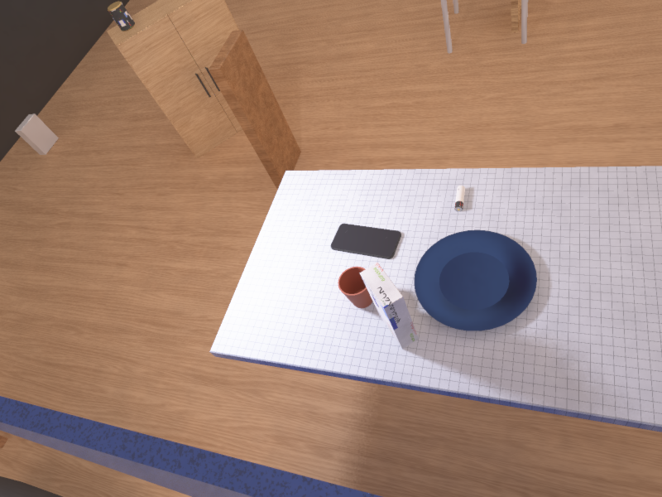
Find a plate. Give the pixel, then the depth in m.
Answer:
[475, 280], 1.008 m

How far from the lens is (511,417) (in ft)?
4.998

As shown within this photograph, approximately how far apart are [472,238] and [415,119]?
153.0cm

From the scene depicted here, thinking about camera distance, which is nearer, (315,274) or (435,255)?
(435,255)

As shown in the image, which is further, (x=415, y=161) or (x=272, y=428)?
(x=415, y=161)

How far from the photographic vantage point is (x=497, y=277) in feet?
3.267

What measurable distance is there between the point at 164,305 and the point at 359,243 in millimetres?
1399

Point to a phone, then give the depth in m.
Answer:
[366,240], 1.149 m

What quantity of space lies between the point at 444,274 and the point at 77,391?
1.799 meters

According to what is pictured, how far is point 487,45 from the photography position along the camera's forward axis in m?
2.615

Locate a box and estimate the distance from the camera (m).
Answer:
(390, 305), 0.844 m

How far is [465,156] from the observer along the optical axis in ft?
7.247

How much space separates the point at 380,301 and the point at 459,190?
42.2 cm

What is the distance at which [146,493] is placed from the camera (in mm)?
1741

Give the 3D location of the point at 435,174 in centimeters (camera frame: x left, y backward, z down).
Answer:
(-26.1, -121.4, -18.5)

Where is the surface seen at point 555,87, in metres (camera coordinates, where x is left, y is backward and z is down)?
(-1.055, -2.287, -0.756)

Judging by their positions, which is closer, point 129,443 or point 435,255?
point 129,443

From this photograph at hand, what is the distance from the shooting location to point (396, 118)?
8.193ft

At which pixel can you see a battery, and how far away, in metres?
(459, 198), 1.125 metres

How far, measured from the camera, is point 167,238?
2496mm

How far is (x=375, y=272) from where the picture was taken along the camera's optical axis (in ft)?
2.919
